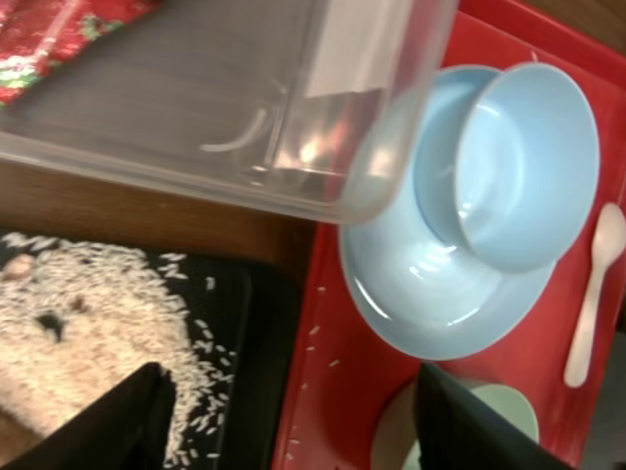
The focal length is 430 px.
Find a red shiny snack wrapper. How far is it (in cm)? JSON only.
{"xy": [29, 29], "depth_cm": 16.9}
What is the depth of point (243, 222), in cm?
23.6
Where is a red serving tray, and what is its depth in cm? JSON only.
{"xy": [507, 33], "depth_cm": 28.2}
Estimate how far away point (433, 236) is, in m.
0.285
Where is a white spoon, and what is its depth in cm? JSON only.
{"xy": [613, 231], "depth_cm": 35.2}
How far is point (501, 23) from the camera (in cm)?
27.5
